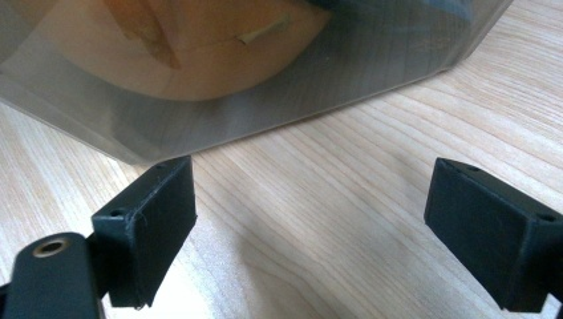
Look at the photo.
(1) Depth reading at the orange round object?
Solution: 8.4 cm.
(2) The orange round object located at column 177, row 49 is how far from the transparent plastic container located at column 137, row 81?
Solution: 1.8 cm.
